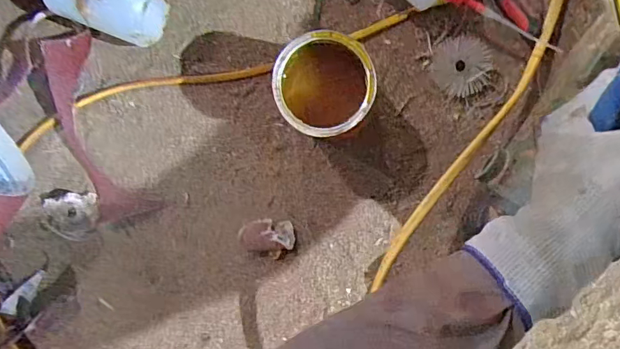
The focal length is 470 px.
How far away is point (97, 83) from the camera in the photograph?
44.2 cm

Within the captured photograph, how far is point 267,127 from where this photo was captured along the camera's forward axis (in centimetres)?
42.1

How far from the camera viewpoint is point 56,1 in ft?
1.35

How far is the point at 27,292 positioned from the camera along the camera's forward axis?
0.44m

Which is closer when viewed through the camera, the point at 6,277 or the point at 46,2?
the point at 46,2

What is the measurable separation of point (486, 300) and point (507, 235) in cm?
3.7

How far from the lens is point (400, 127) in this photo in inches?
15.95

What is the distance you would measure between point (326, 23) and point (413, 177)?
0.15 m

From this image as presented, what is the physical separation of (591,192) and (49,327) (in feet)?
1.44

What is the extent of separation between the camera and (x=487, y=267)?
0.786 feet

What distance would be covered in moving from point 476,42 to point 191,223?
0.29 meters

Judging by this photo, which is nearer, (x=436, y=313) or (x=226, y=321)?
(x=436, y=313)

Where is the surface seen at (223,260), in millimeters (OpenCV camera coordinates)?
(-75, 77, 421)

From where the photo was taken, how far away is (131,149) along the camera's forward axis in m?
0.44

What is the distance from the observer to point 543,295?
0.761 feet

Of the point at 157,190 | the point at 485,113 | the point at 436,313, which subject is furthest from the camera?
the point at 157,190

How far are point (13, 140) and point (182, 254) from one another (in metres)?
0.18

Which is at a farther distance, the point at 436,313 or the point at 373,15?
the point at 373,15

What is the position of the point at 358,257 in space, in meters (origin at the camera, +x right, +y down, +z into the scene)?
(0.044, 0.073, 0.409)

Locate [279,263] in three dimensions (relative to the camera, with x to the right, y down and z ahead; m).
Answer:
(-0.026, 0.079, 0.416)

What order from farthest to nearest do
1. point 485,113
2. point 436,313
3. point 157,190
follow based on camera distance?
point 157,190 → point 485,113 → point 436,313

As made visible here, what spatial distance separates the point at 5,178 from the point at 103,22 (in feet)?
0.54

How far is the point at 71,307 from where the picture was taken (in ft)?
1.41
